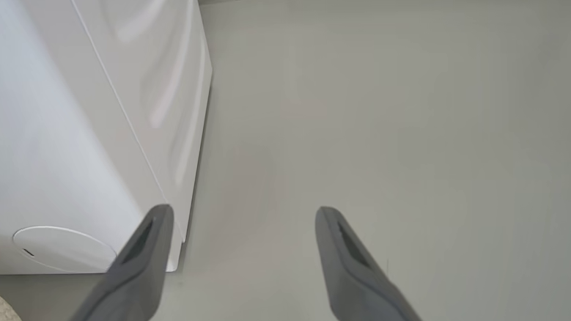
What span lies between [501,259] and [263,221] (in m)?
0.25

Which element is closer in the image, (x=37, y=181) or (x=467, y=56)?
(x=37, y=181)

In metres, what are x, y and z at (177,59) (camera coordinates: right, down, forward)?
(-0.131, -0.123, 0.424)

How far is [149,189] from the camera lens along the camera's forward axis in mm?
320

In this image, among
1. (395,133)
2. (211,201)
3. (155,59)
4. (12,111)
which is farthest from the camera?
(395,133)

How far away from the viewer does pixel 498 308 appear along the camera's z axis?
37.0 cm

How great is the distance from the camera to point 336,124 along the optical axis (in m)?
0.55

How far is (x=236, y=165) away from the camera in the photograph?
20.01 inches

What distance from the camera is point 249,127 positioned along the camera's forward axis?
55.5cm

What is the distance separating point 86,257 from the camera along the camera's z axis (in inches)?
14.12

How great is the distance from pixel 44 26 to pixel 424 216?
16.27 inches

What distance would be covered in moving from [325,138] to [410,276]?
217 millimetres

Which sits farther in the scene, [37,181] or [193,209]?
[193,209]

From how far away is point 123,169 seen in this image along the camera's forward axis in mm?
269

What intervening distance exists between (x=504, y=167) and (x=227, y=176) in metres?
0.35

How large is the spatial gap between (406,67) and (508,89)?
0.15 metres

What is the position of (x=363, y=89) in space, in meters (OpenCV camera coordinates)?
(0.122, -0.113, 0.596)

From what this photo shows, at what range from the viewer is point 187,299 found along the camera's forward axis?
386mm

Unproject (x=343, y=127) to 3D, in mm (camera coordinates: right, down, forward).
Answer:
(83, -49, 545)

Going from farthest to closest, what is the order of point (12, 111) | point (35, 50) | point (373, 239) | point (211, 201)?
point (211, 201) → point (373, 239) → point (12, 111) → point (35, 50)

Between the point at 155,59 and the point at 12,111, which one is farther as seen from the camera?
the point at 155,59

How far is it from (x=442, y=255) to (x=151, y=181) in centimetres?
31.1

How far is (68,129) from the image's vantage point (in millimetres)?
221
